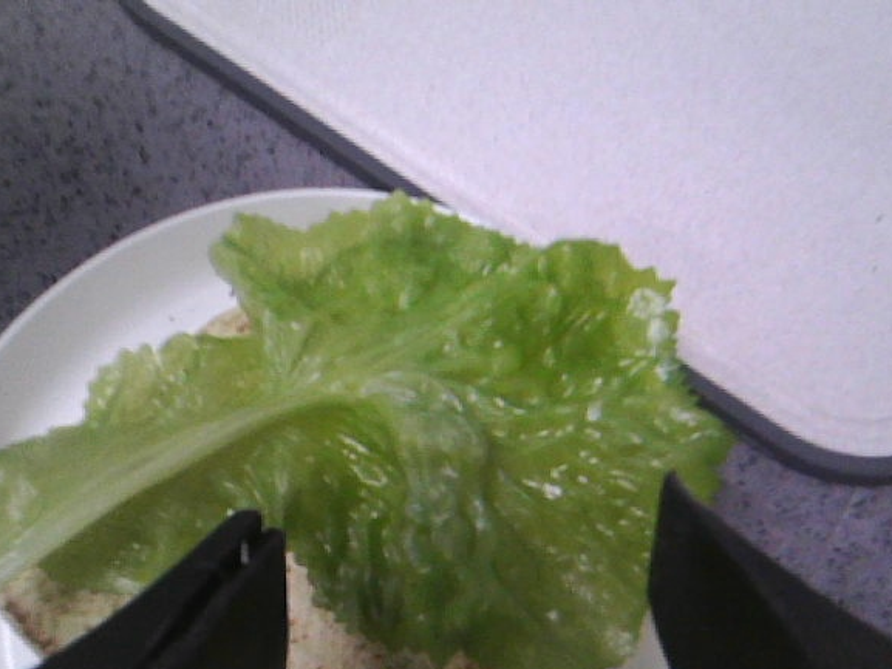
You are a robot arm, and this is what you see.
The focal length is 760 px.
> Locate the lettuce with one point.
(422,434)
